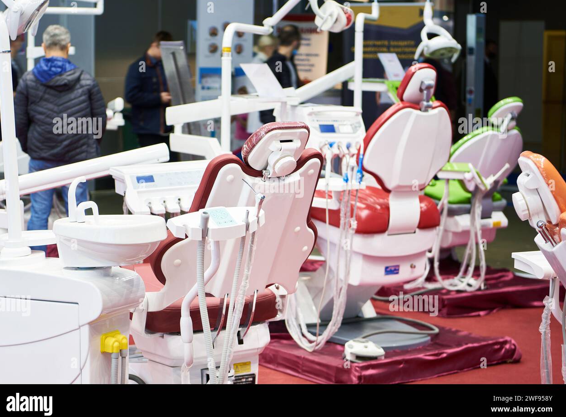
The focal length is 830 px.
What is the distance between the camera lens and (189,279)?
2.94 meters

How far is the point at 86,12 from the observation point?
231 inches

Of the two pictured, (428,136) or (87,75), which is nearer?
(428,136)

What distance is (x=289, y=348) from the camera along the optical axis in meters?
4.15

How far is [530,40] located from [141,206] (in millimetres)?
7789

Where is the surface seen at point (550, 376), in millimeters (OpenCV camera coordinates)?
(885, 554, 2749)

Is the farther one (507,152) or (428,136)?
(507,152)

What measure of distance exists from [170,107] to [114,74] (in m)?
4.44

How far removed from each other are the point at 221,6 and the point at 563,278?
6.15 m

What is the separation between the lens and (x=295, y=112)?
4667mm

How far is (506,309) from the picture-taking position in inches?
207

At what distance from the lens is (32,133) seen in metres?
4.97

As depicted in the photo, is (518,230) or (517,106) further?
(518,230)

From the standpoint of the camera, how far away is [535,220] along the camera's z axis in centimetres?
254

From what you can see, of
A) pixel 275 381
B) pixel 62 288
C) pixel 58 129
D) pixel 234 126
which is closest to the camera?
pixel 62 288

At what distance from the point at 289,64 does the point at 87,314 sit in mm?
4928

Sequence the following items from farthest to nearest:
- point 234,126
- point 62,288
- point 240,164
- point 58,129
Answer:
point 234,126, point 58,129, point 240,164, point 62,288

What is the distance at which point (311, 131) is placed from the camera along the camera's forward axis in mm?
4410

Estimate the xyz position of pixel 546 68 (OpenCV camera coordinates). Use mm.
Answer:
(3152, -1678, 9948)

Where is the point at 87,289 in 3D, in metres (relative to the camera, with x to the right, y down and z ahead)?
(-0.54, 0.22, 2.29)

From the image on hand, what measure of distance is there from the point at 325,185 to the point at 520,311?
1973 mm

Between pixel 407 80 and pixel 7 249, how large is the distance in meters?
2.16

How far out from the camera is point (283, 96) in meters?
4.49
